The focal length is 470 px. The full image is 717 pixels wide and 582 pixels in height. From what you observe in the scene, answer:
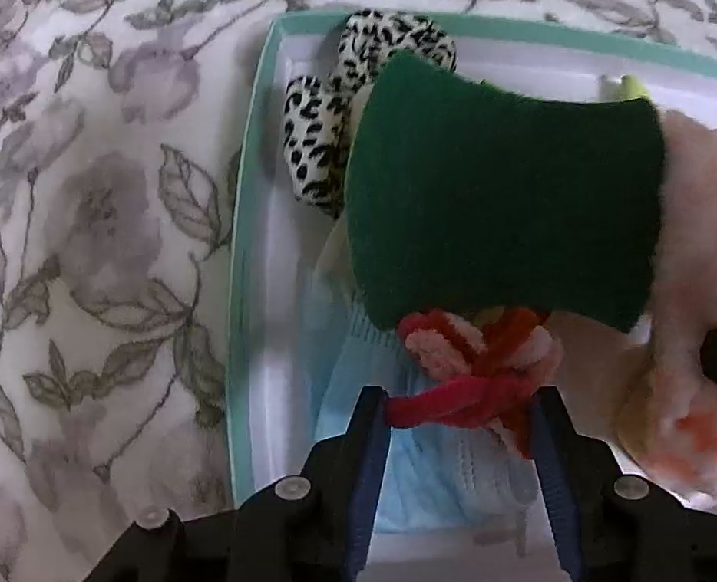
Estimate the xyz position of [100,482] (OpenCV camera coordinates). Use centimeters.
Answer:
(-11.2, 7.9, 16.6)

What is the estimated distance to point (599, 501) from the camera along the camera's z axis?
6.9 cm

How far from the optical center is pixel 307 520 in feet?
0.248

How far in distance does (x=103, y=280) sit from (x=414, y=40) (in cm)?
16.3

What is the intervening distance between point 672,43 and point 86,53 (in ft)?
1.125

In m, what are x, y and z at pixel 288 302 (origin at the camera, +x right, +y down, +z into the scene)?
(-0.027, 0.004, 0.176)

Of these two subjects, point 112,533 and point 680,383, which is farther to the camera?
point 112,533

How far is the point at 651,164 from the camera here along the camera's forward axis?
118 mm

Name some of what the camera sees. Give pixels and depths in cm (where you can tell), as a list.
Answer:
- floral cloth [34, 214]
- leopard-print scrunchie [341, 113]: 14.1 cm
- pale blue face mask [425, 475]: 13.9 cm
- teal-rimmed tray [241, 244]: 15.9 cm
- green scouring sponge [503, 205]: 11.6 cm

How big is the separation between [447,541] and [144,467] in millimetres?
121

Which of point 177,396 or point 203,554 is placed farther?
point 177,396

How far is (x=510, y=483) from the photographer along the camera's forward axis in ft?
0.443

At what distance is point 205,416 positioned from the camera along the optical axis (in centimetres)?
17.1

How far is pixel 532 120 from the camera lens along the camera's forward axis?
4.60 inches

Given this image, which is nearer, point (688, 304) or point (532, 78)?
point (688, 304)

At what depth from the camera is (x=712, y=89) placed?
18.4 centimetres

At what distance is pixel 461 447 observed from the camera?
13.6 cm

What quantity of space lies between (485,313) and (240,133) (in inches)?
5.33
